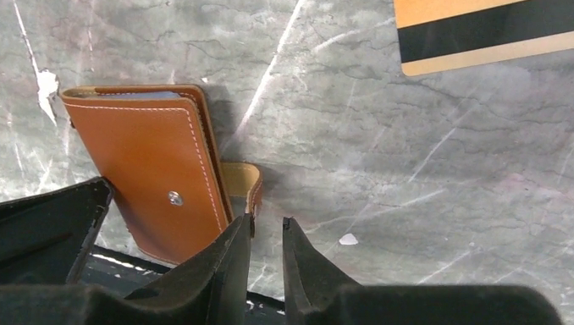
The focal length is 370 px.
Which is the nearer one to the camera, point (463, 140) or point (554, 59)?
point (554, 59)

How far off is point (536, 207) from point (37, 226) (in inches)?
8.76

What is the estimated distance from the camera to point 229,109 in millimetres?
167

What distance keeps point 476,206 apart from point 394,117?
58 mm

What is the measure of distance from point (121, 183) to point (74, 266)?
0.151 feet

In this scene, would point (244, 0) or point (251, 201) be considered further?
point (251, 201)

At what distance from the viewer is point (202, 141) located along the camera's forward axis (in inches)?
5.89

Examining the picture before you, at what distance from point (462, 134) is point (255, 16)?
0.306ft

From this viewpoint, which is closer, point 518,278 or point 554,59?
point 554,59

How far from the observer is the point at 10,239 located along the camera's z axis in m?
0.157

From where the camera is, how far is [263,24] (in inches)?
5.59

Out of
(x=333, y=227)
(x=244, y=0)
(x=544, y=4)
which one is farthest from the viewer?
(x=333, y=227)

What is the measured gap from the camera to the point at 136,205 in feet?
0.644

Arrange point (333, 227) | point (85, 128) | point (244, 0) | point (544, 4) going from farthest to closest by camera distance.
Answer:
point (333, 227), point (85, 128), point (244, 0), point (544, 4)

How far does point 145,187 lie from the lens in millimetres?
183

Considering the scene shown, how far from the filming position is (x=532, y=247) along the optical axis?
16.9 centimetres

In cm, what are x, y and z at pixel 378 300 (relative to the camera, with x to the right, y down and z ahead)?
(0.8, 1.2, 3.2)

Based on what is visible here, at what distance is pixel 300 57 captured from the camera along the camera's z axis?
0.478ft

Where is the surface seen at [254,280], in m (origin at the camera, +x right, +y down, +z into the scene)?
(-0.022, 0.077, 0.238)

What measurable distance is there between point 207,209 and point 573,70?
15.3cm

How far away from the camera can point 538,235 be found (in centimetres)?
16.5

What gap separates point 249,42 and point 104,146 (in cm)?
8.6

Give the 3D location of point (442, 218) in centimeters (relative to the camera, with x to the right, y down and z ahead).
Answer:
(7.3, 2.6, 17.3)
